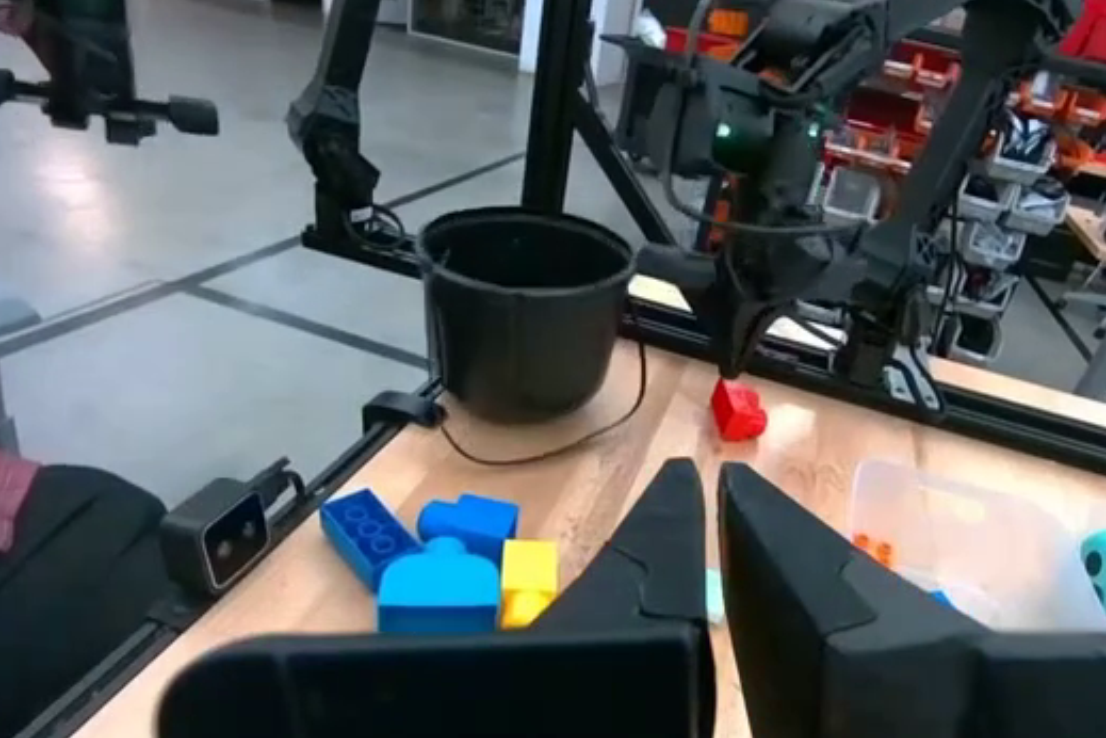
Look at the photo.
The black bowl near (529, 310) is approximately 5.8 in in width.
